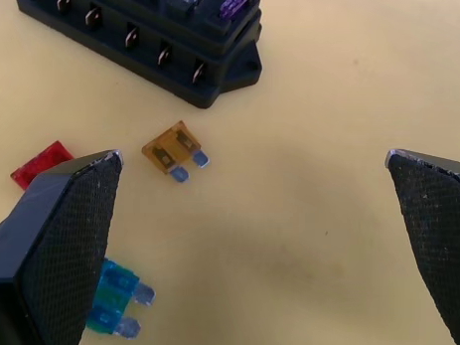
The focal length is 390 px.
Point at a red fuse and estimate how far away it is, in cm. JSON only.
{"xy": [55, 153], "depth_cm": 13.2}
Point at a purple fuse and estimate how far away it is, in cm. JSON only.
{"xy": [231, 6], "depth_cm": 13.7}
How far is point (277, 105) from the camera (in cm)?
16.3
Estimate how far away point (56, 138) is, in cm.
13.9
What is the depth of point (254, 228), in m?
0.131
